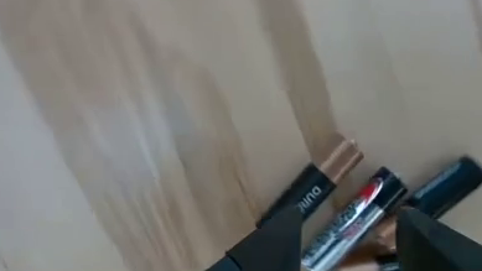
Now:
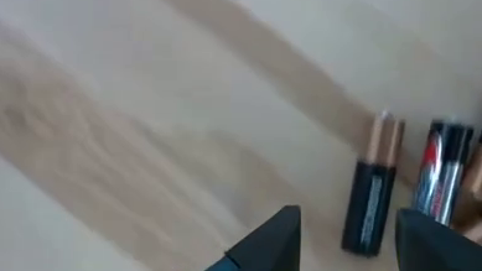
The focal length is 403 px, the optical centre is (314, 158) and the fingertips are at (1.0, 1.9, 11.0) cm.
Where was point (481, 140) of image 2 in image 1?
[407, 201]
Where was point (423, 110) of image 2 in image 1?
[378, 155]
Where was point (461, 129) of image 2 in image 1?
[400, 185]
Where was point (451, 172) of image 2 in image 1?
[374, 213]
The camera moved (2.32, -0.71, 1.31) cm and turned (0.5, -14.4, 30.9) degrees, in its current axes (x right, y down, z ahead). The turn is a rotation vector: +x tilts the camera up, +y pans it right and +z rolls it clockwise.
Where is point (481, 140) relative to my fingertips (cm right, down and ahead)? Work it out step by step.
In image 1: (407, 201)
Lens distortion: small
With the camera's turn undone = (407, 201) rotated by (-0.5, 14.4, -30.9) degrees = (529, 121)
Shift in x = 529 − 481 = 48 px
Pixels from centre = 529 − 314 = 215 px
Depth = (focal length × move right − pixels from centre × move ahead) / shift = (403 × 2.32 − 215 × 1.31) / 48 = (934.96 − 281.65) / 48 = 653.31 / 48 = 13.6 cm
Right of the camera = (x − centre x) × depth / focal length = (481 − 314) × 13.6 / 403 = 5.6 cm
Down from the camera = (y − centre y) × depth / focal length = (140 − 158) × 13.6 / 403 = -0.6 cm
Offset = (right, down, depth) − fingertips = (5.6, -0.6, 13.6) − (1.0, 1.9, 11.0) = (4.6, -2.5, 2.6) cm
Would the fingertips close on that exact spot? no
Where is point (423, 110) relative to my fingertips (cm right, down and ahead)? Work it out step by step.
In image 1: (378, 155)
Lens distortion: small
With the camera's turn undone = (378, 155) rotated by (-0.5, 14.4, -30.9) degrees = (472, 95)
Shift in x = 472 − 423 = 49 px
Pixels from centre = 472 − 314 = 158 px
Depth = (focal length × move right − pixels from centre × move ahead) / shift = (403 × 2.32 − 158 × 1.31) / 49 = (934.96 − 206.98) / 49 = 727.98 / 49 = 14.9 cm
Right of the camera = (x − centre x) × depth / focal length = (423 − 314) × 14.9 / 403 = 4.0 cm
Down from the camera = (y − centre y) × depth / focal length = (110 − 158) × 14.9 / 403 = -1.8 cm
Offset = (right, down, depth) − fingertips = (4.0, -1.8, 14.9) − (1.0, 1.9, 11.0) = (3.0, -3.7, 3.9) cm
Would the fingertips close on that exact spot? no
